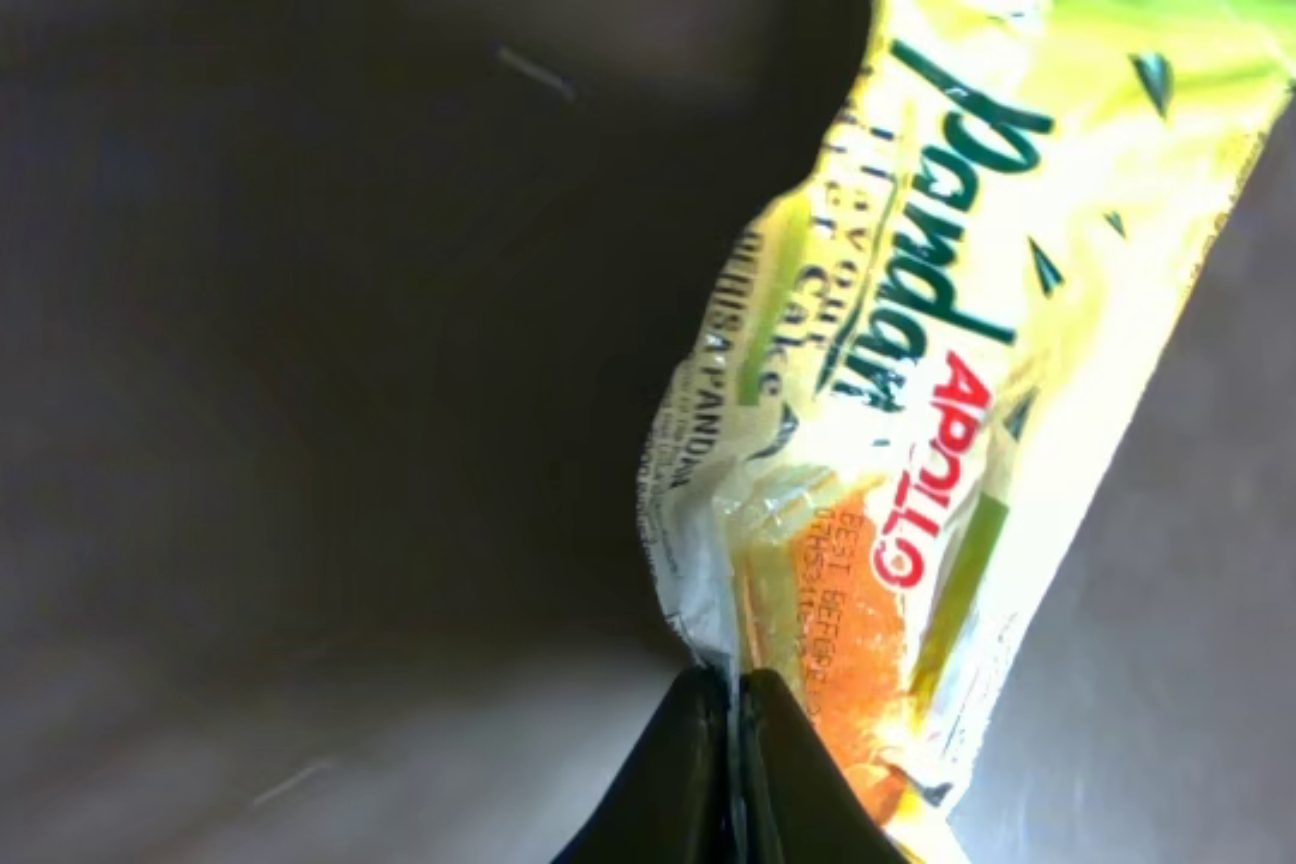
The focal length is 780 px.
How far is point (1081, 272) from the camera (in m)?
0.12
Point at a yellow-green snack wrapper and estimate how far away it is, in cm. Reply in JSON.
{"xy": [946, 298], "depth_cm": 12.0}
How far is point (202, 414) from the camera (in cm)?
10.3
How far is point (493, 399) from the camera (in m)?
0.11
